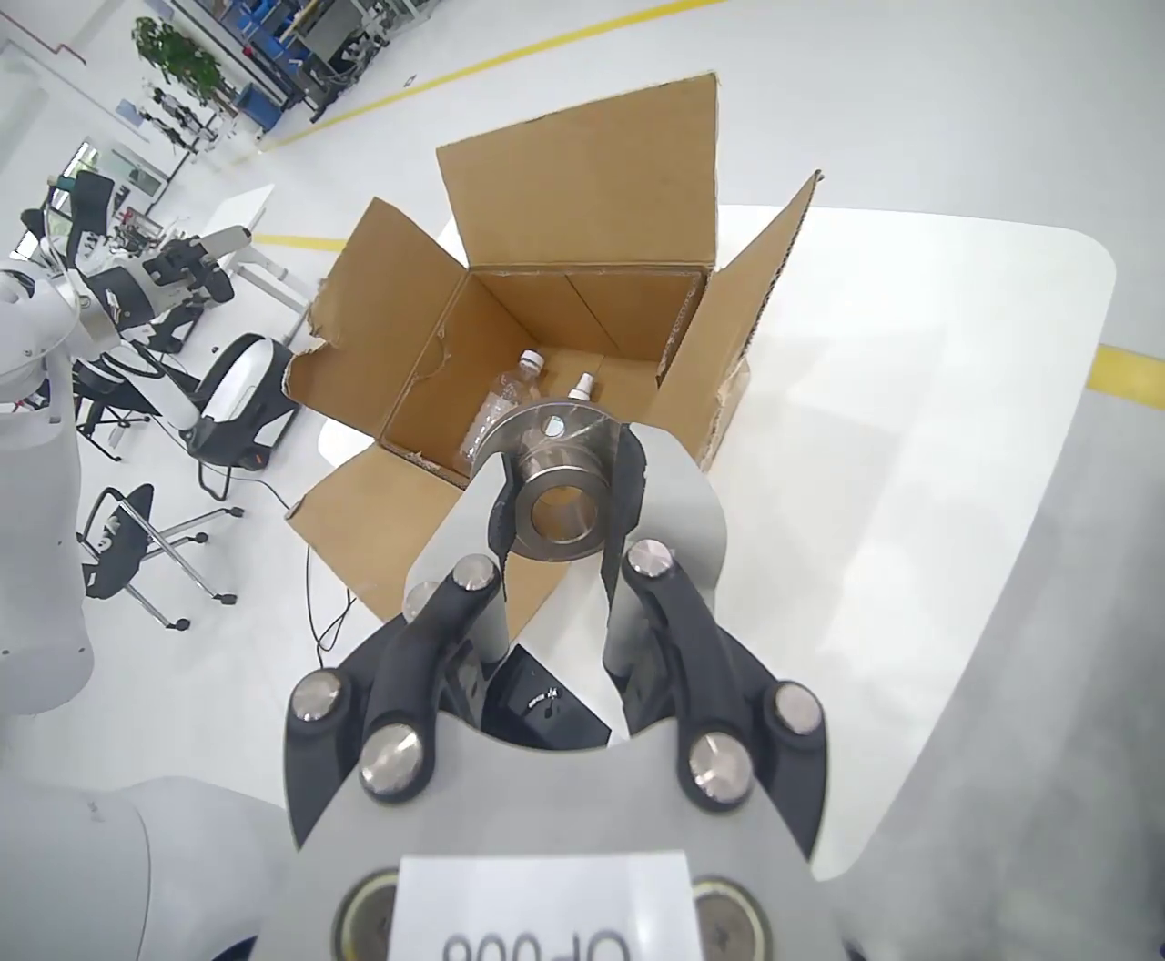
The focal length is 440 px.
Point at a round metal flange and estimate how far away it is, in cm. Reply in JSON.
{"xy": [560, 445], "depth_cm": 12.7}
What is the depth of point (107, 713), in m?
2.20
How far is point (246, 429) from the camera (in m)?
1.94
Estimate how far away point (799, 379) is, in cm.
42.3
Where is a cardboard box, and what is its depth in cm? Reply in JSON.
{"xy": [584, 215], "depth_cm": 36.7}
